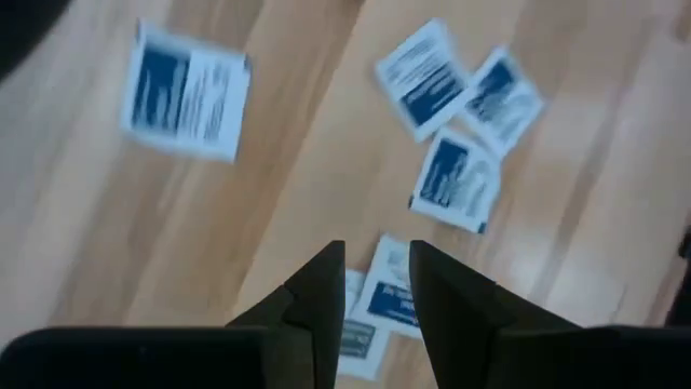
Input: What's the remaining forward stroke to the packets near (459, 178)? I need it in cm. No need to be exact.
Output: About 10 centimetres.
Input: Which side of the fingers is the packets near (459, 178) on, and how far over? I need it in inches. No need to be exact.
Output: Probably 2 inches to the right.
